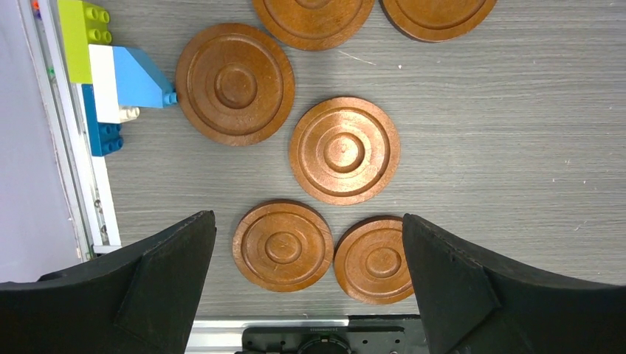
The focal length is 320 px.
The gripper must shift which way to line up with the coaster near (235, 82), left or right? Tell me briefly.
From what I can see, left.
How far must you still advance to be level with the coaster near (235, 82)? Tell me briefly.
It's 17.6 cm.
